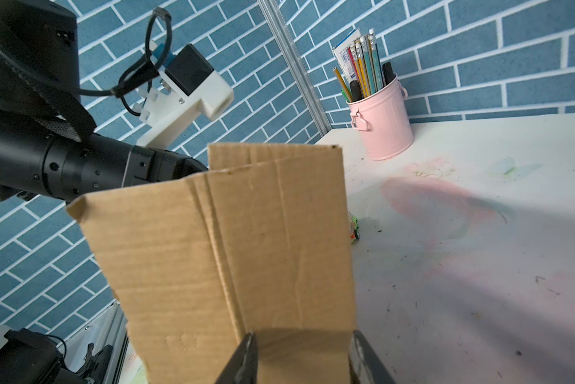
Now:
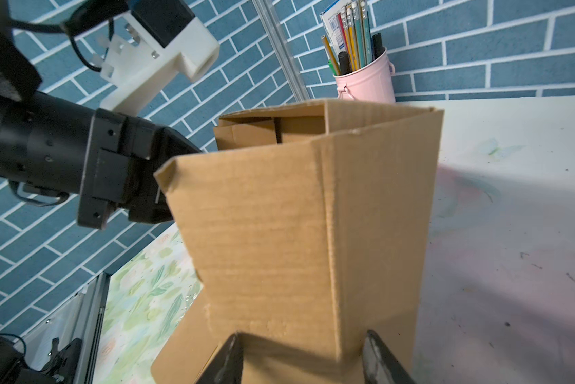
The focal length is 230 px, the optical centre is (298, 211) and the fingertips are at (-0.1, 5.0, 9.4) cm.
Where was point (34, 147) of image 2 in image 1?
[86, 176]
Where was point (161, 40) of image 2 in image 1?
[186, 90]
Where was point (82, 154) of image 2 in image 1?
[120, 181]
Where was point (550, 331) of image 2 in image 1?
[566, 362]
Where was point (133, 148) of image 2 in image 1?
[158, 176]
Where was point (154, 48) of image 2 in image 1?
[181, 96]
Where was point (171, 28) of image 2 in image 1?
[194, 80]
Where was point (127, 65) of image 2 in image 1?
[160, 109]
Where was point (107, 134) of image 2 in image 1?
[139, 165]
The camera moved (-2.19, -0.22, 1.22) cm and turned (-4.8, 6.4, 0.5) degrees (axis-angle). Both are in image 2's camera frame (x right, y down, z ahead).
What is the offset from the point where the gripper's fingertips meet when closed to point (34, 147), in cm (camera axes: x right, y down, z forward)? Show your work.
Same point in image 1: (86, 176)
Lens distortion: small
Corrected for the turn = (86, 176) rotated by (4.8, -6.4, -0.5) degrees = (28, 153)
Parallax in x = 28 - 34 = -6 px, too small to triangulate
Depth by eye ≈ 13.5 cm
Right of the camera ≈ -15.6 cm
Down from the camera ≈ -3.6 cm
Offset = (right, down, depth) - fingertips = (-15.6, -3.6, 13.5) - (-0.1, 5.0, 9.4) = (-15.5, -8.6, 4.1) cm
Is that point where the fingertips would close? no
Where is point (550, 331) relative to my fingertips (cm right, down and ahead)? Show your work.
Same point in image 1: (566, 362)
Lens distortion: small
Corrected for the turn = (566, 362) rotated by (4.8, -6.4, -0.5) degrees = (503, 320)
Parallax in x = 503 - 550 = -47 px
Pixels from centre = 503 - 298 = 205 px
Depth = (focal length * move right - pixels from centre * move ahead) / parallax = (230 * (-2.19) - 205 * 1.22) / (-47) = (-503.7 - 250.1) / (-47) = -753.8 / (-47) = 16.0 cm
Right of the camera ≈ 17.6 cm
Down from the camera ≈ 7.8 cm
Offset = (right, down, depth) - fingertips = (17.6, 7.8, 16.0) - (-0.1, 5.0, 9.4) = (17.7, 2.8, 6.6) cm
Is that point where the fingertips would close? no
